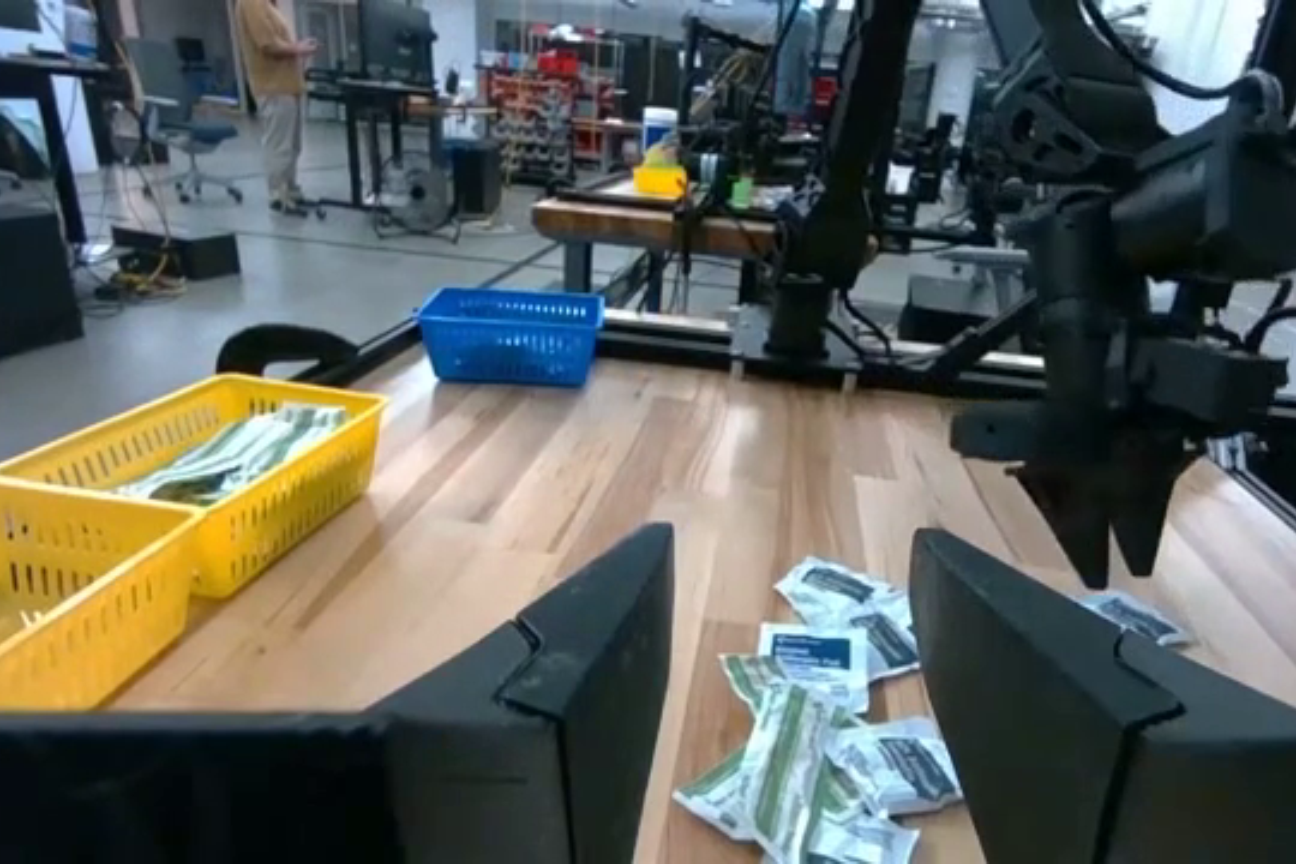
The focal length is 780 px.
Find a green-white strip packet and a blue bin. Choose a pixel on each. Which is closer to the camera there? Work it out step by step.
Green-white strip packet: pixel (790, 733), depth ≈ 31.8 cm
Blue bin: pixel (507, 337), depth ≈ 65.8 cm
Comparison: 31.8 < 65.8
Closer: green-white strip packet
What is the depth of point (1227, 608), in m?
0.448
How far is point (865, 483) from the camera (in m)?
0.558
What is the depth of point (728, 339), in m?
0.803
